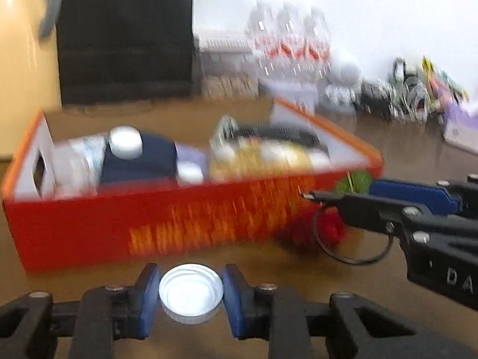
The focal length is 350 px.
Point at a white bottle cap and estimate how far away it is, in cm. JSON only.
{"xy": [190, 298], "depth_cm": 12.6}
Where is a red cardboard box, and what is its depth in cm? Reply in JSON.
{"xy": [175, 220], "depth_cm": 25.6}
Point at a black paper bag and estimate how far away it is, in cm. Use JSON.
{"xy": [124, 18], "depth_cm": 53.0}
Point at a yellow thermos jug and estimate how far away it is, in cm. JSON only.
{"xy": [12, 70], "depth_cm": 39.8}
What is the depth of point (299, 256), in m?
0.281
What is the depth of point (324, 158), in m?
0.330
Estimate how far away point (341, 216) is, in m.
0.183
